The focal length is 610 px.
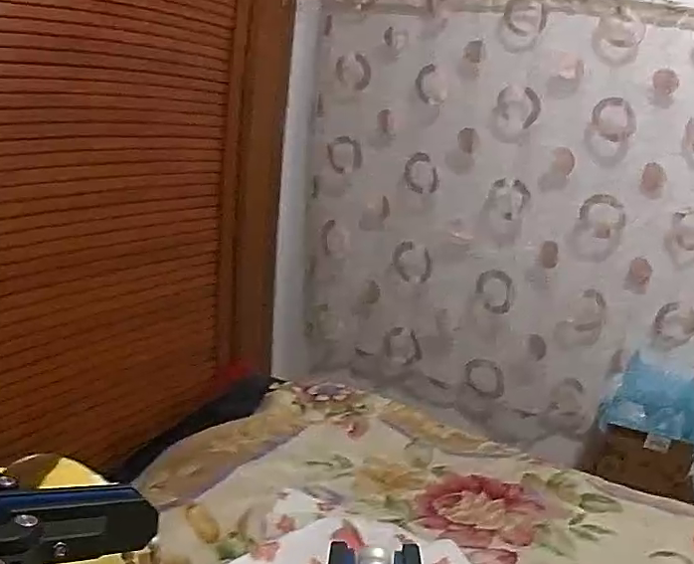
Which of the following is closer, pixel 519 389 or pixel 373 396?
pixel 373 396

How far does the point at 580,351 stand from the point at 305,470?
1187 millimetres

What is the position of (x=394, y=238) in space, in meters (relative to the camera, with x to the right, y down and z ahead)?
(0.172, -0.164, 2.262)

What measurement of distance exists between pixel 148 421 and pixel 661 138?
171.1cm

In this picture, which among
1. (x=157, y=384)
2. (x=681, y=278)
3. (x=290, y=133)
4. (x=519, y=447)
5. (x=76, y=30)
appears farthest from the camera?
(x=290, y=133)

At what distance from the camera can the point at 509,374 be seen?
2.116m

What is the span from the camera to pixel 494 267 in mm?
2095

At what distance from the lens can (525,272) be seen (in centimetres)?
204.4

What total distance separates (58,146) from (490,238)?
59.10 inches

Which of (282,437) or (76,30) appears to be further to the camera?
(282,437)

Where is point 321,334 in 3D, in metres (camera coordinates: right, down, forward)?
(-0.103, 0.213, 2.489)

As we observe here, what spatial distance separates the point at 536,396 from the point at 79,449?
5.133 ft

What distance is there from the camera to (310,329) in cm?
251.1

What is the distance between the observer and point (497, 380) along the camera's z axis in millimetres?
2136

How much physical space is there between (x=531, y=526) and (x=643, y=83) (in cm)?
146.4

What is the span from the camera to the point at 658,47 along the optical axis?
172.2 centimetres

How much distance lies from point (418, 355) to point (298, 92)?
3.709ft

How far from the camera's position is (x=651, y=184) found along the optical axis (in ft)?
5.927

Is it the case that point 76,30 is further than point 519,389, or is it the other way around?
point 519,389

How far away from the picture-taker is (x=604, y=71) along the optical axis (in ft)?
5.993

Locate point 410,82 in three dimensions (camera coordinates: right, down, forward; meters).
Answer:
(0.219, -0.737, 2.151)

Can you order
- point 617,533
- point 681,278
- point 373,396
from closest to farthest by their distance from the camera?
point 617,533 < point 373,396 < point 681,278

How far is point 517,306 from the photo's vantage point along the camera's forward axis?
2072 millimetres
